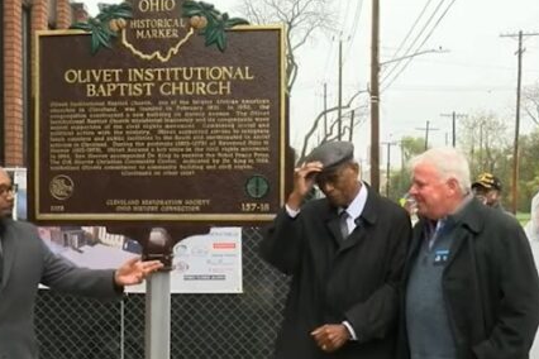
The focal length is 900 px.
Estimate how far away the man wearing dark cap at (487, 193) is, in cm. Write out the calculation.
Opposite edges: (489, 172), (489, 205)
Real size ≈ 28.8 cm
Size in the image = 205 − 172 = 33 px
Depth = focal length × real size ÷ size in the image = 900 × 28.8 ÷ 33 = 785.5 cm
